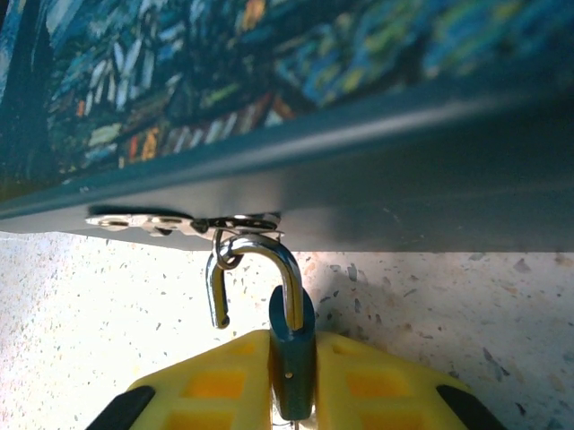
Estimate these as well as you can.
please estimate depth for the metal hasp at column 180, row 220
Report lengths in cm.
6.8 centimetres
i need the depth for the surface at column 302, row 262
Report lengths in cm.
11.4 centimetres
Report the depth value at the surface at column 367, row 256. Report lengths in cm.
10.1 centimetres
